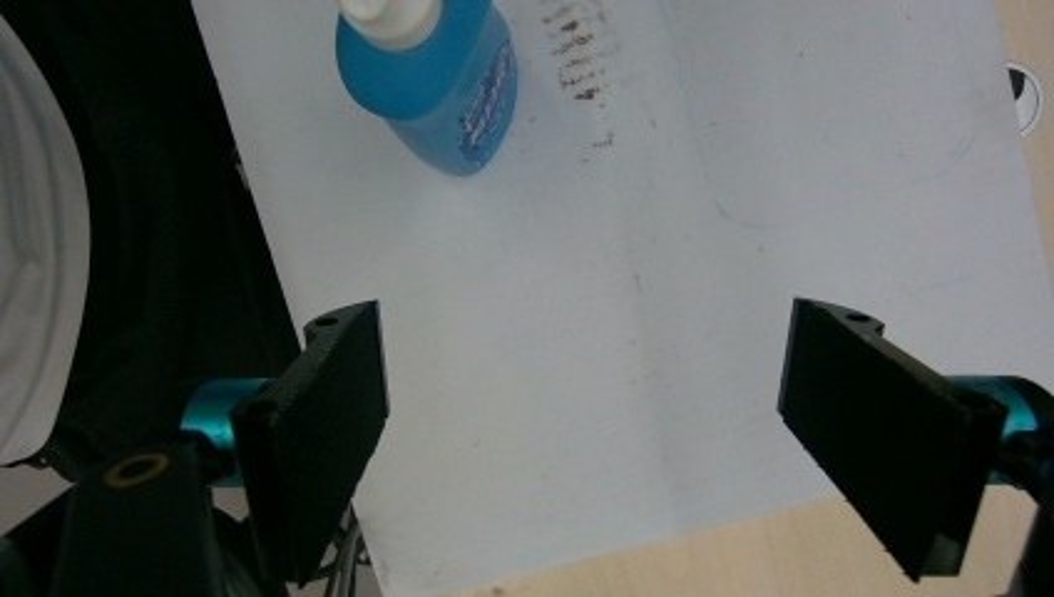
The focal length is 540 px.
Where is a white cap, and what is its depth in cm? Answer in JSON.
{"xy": [379, 26], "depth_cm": 17.2}
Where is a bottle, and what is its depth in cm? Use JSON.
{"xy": [426, 60], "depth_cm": 19.5}
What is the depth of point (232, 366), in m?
0.39
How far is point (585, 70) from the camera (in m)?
0.36
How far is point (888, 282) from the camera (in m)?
0.36
